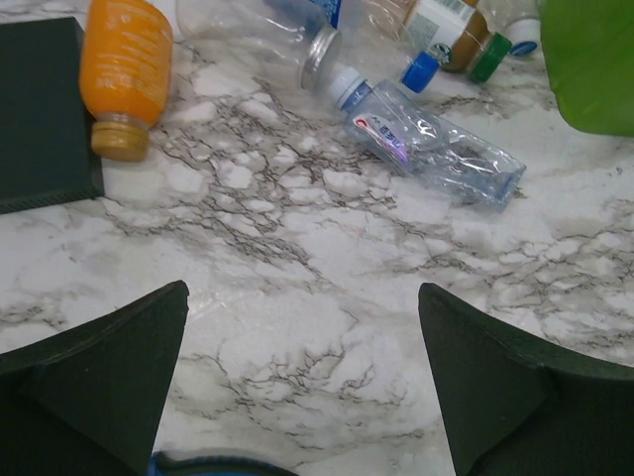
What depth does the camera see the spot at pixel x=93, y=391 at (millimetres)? That's 87 millimetres.
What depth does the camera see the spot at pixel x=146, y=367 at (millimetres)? That's 113 millimetres.
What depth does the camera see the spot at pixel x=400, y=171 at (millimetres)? That's 345 millimetres.
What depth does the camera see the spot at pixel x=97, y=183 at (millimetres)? That's 303 millimetres.
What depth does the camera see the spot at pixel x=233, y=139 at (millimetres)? That's 339 millimetres.
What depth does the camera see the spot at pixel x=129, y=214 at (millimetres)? That's 313 millimetres.
